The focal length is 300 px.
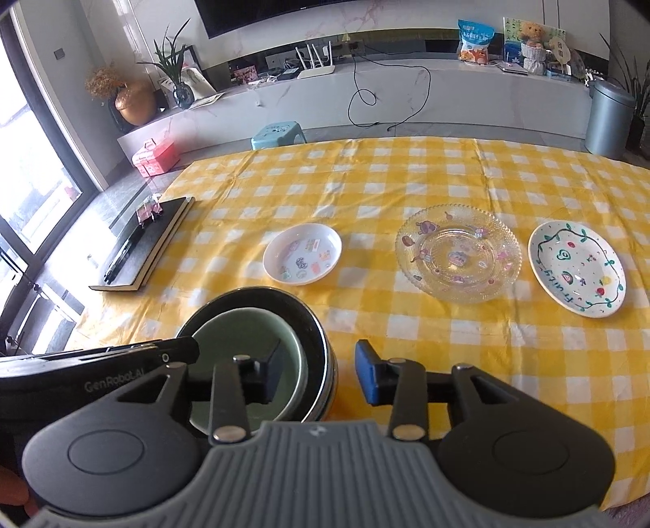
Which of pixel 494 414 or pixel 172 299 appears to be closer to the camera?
pixel 494 414

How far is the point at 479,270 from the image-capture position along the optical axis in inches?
11.83

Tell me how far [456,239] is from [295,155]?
35.5 centimetres

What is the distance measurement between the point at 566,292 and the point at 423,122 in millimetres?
1388

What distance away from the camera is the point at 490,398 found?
7.1 centimetres

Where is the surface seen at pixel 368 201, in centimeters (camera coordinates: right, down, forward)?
(6.8, -10.1, 41.6)

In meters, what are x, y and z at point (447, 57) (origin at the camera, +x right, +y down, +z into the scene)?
(0.683, -1.156, 1.223)

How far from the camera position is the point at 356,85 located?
1.289 m

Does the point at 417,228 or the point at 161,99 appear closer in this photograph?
the point at 417,228

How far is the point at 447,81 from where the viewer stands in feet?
3.770

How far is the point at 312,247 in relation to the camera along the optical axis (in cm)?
37.9

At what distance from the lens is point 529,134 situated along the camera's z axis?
45.60 inches

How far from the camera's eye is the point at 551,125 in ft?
3.612

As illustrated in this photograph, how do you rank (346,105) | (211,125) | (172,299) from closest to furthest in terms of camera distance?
(172,299) < (346,105) < (211,125)

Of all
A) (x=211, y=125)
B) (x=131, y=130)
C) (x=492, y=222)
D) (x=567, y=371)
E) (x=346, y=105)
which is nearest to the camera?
(x=567, y=371)

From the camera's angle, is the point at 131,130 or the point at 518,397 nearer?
the point at 518,397

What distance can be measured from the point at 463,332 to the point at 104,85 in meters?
2.488

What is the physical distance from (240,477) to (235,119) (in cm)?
186.3

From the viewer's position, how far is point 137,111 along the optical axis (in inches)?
64.84

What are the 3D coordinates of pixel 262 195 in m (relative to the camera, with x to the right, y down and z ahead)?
(-0.095, -0.128, 0.486)

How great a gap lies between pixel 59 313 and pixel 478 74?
2.673 metres

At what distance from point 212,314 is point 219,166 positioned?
48.8 cm

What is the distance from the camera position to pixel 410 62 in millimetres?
1221
